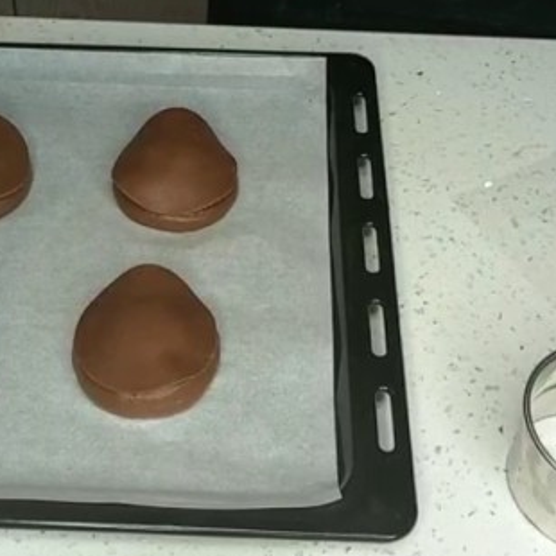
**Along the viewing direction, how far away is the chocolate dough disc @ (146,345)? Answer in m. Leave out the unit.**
0.794

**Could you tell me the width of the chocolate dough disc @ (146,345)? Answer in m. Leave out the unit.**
0.073

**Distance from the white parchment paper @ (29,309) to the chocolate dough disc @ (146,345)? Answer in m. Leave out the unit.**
0.078

